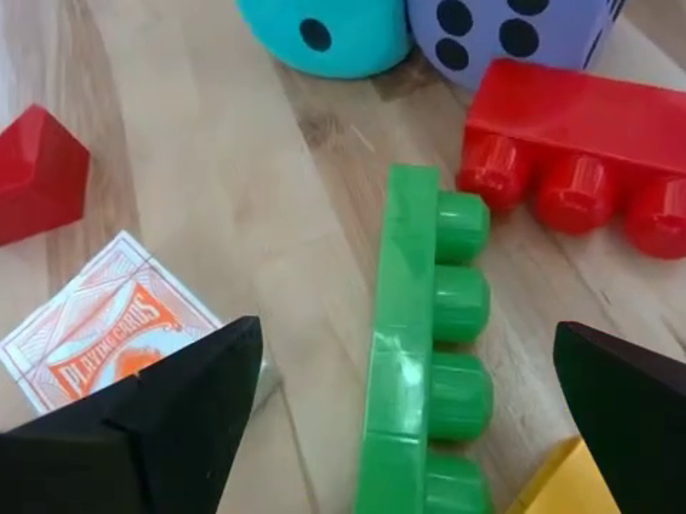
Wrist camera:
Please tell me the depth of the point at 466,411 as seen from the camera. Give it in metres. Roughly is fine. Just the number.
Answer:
0.14
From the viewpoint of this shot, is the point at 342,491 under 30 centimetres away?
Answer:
Yes.
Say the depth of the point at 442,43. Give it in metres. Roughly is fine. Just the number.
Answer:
0.21
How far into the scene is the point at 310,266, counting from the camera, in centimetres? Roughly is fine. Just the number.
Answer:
20
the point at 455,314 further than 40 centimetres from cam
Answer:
No.
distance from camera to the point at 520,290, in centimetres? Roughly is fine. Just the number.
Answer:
18
